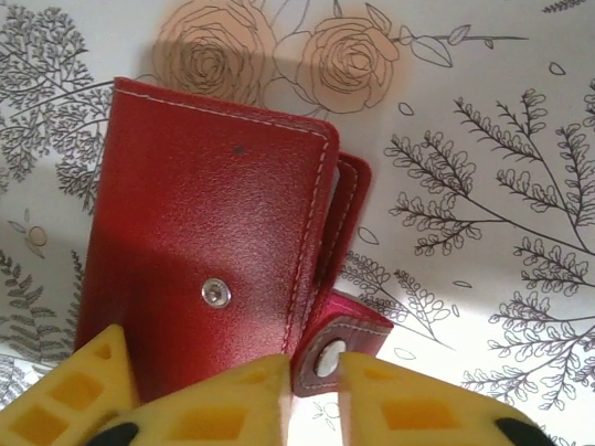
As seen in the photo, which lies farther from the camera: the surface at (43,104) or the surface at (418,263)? the surface at (43,104)
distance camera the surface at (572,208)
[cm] approx. 10.8 cm
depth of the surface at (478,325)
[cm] approx. 12.0 cm
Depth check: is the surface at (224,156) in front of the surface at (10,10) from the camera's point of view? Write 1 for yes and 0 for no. 1
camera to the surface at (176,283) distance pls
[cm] approx. 12.0 cm
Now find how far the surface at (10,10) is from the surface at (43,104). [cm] approx. 3.3 cm
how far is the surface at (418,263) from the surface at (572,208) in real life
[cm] approx. 4.2 cm
